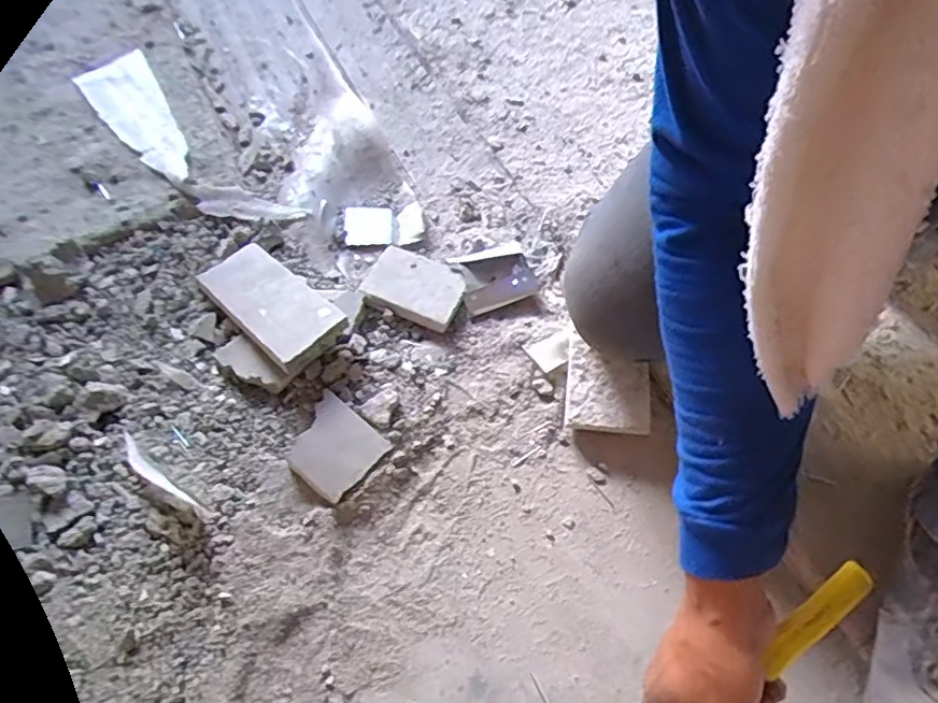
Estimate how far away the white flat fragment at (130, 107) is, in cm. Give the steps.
Endpoints: (116, 58), (181, 182)
Real size ≈ 16.4 cm
Size in pixels = sqrt((181 - 116)^2 + (182 - 58)^2) = 140 px
Focal length ≈ 610 px
Depth = focal length * real size / size in pixels = 610 * 16.4 / 140 = 71.5 cm
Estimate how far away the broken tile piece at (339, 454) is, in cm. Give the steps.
Endpoints: (323, 392), (390, 451)
Real size ≈ 8.2 cm
Size in pixels = sqrt((390 - 323)^2 + (451 - 392)^2) = 89 px
Depth = focal length * real size / size in pixels = 610 * 8.2 / 89 = 56.2 cm
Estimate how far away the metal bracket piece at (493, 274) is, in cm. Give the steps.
Endpoints: (464, 305), (537, 278)
Real size ≈ 8.5 cm
Size in pixels = sqrt((537 - 464)^2 + (305 - 278)^2) = 78 px
Depth = focal length * real size / size in pixels = 610 * 8.5 / 78 = 66.5 cm
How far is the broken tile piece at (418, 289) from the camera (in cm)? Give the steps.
Endpoints: (371, 267), (458, 308)
Real size ≈ 10.4 cm
Size in pixels = sqrt((458 - 371)^2 + (308 - 267)^2) = 96 px
Depth = focal length * real size / size in pixels = 610 * 10.4 / 96 = 66.1 cm
